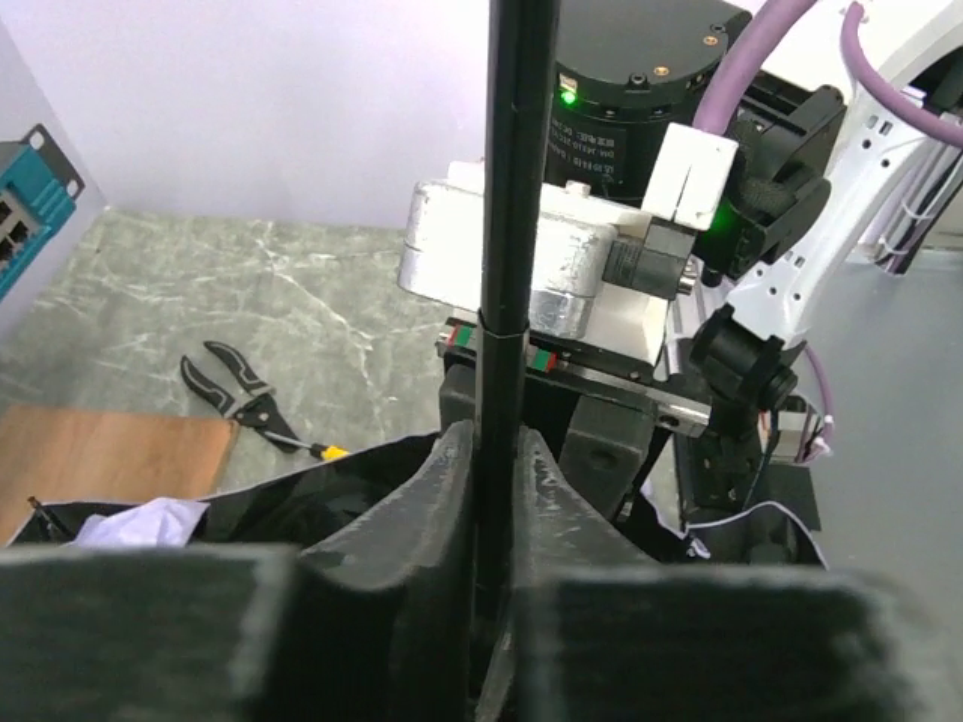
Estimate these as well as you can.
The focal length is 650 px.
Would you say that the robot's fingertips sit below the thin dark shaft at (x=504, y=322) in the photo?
Yes.
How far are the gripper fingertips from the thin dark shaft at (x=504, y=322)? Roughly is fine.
Approximately 6 centimetres.
